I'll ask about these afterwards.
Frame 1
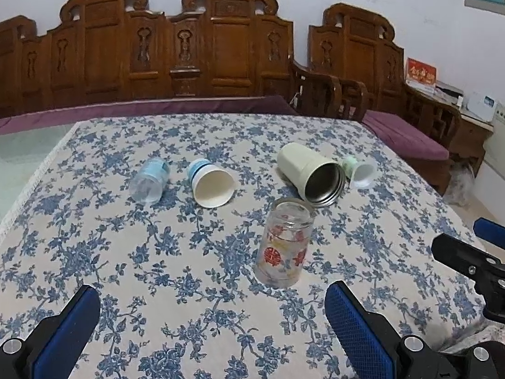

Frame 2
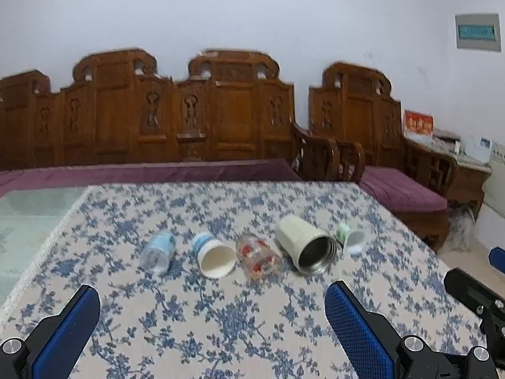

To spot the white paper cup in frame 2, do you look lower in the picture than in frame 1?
yes
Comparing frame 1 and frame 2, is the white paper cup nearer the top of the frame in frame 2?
no
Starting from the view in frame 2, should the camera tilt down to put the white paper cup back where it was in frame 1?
yes
